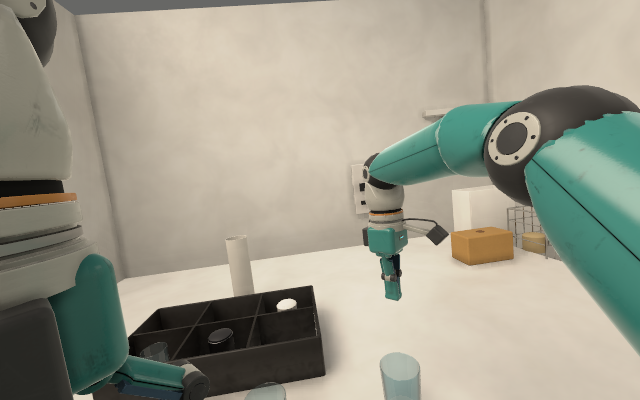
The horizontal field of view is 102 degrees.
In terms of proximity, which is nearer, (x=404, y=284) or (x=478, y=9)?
(x=404, y=284)

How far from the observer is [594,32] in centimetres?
130.5

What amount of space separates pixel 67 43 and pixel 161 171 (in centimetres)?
92.8

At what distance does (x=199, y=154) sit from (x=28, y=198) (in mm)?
1964

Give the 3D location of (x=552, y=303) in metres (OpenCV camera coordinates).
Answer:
(0.721, 0.321, 0.807)

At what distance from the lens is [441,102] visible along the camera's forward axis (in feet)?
6.58

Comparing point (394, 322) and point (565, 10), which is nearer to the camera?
point (394, 322)

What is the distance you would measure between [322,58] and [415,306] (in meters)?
1.74

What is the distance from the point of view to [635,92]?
3.874 feet

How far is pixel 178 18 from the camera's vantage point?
1.77 metres

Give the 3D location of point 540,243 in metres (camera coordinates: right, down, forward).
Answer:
(0.983, 0.194, 1.160)

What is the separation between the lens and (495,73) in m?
1.94

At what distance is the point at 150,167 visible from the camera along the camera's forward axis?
1.84m

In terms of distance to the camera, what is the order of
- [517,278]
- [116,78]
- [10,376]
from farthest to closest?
[116,78] → [517,278] → [10,376]

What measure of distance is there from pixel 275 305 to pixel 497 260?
0.99 meters

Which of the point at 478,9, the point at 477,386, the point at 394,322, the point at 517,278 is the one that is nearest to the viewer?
the point at 477,386

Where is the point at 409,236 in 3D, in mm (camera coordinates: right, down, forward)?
(712, 291, 2072)

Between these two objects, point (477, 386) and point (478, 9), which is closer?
point (477, 386)

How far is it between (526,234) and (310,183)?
1.31 m

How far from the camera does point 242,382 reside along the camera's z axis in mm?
604

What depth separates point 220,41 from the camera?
1813 millimetres

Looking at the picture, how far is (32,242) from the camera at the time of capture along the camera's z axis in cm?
8.5

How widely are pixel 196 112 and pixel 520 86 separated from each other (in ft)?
7.30
